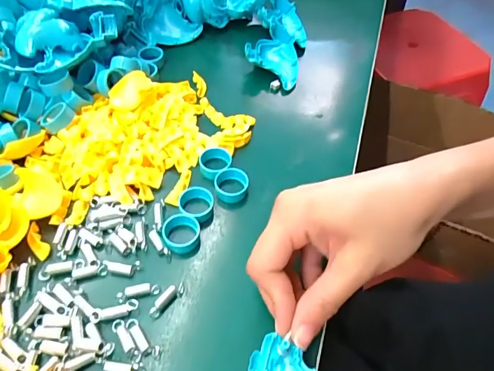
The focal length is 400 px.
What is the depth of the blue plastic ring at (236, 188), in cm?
30.4
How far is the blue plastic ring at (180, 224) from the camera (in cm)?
27.8
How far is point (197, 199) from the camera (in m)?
0.29
